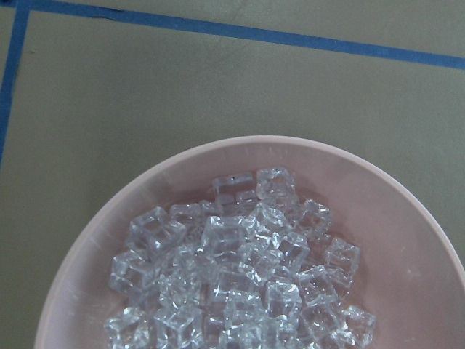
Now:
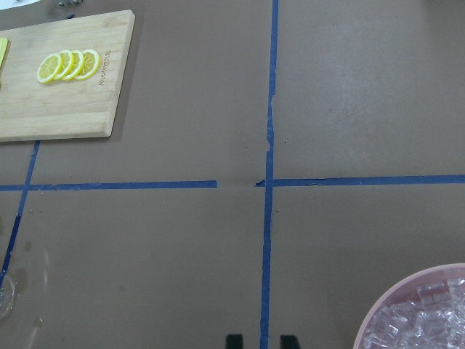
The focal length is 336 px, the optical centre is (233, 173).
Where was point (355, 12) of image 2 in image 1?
out of view
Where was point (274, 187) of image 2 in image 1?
[32, 12]
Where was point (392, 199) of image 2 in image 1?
[217, 58]
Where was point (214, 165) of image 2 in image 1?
out of view
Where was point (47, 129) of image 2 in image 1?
out of view
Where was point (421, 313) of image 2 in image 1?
[211, 219]
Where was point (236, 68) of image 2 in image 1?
out of view
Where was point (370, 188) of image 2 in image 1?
[188, 37]
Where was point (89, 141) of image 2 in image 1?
out of view
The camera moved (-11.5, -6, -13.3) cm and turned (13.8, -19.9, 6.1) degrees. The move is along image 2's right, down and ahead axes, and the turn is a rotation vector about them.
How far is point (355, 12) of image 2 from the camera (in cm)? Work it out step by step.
Match in image 1: out of view, so can't triangulate
Depth ≈ 49.7 cm
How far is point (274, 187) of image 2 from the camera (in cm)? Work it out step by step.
Match in image 1: (32, 12)
Lens distortion: small
Without the rotation = (32, 12) rotated by (-13.8, 19.9, -6.1) degrees = (167, 129)
Shift in x = 167 - 274 = -107 px
Pixels from centre = 167 - 233 = -66 px
Depth = (focal length · move right - pixels from centre · move ahead) / shift = (336 · (-11.5) - (-66) · (-13.3)) / (-107) = (-3864 - 877.8) / (-107) = -4741.8 / (-107) = 44.3 cm
